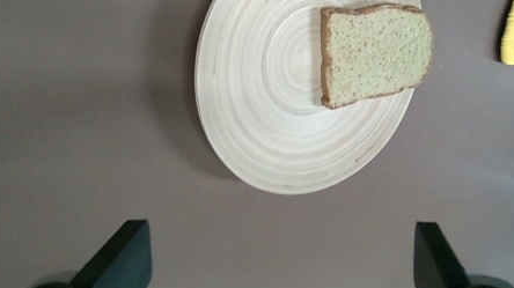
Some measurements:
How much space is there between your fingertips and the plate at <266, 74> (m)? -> 0.324
